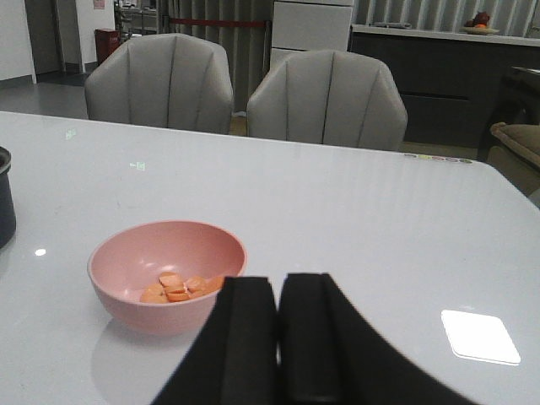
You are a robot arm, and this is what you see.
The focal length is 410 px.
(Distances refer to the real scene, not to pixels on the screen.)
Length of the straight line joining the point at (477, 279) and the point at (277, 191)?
That's roughly 308 millimetres.

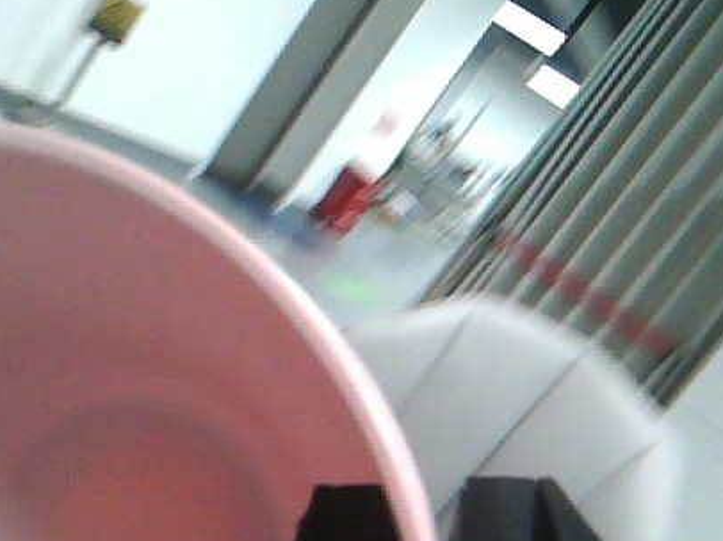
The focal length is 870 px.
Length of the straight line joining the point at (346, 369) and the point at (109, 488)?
That's roughly 81 millimetres.

